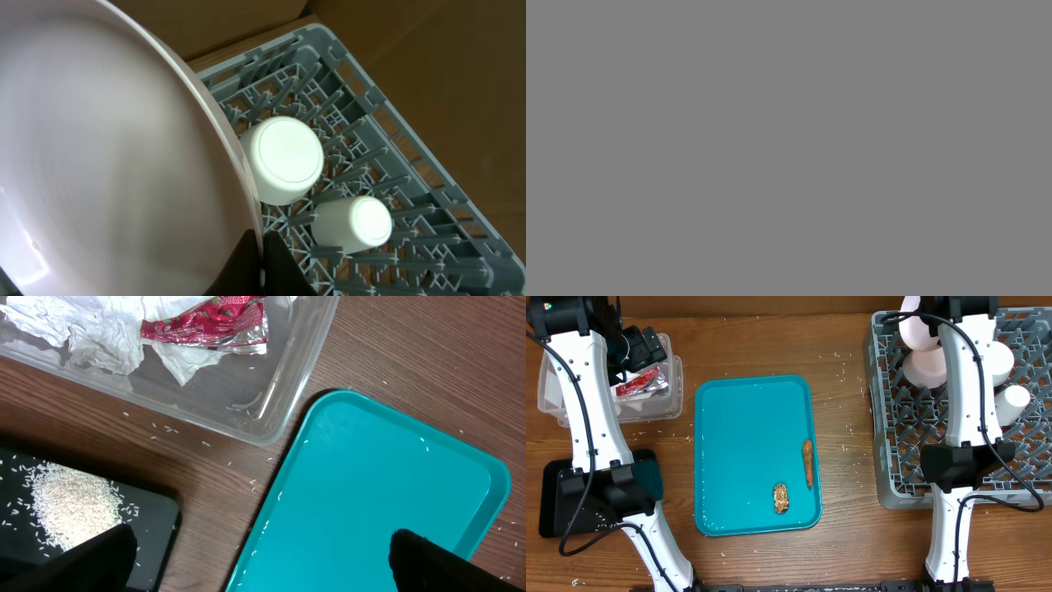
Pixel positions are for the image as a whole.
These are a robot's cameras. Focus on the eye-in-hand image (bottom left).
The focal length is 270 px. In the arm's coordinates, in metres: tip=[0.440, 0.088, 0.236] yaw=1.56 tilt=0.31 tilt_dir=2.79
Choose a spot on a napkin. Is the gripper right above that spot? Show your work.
Napkin: pixel (91, 329)
Spot straight below the gripper: (243, 441)
Offset right in the image ≈ -0.156 m
Offset up in the image ≈ 0.119 m
Image right, in the arm's axes = (cos(yaw), sin(yaw)) = (cos(1.56), sin(1.56)) = (0.011, 1.000)
Image up, in the arm's axes = (-sin(yaw), cos(yaw)) = (-1.000, 0.011)
Move = offset right × image right + offset up × image up = -0.156 × (0.011, 1.000) + 0.119 × (-1.000, 0.011) = (-0.121, -0.155) m
Target = tip + move = (0.440, 0.088) + (-0.121, -0.155) = (0.319, -0.067) m
Length of the move = √((-0.121)² + (-0.155)²) = 0.197 m
Lined up (within 0.02 m)? 0.197 ≥ 0.02, so no
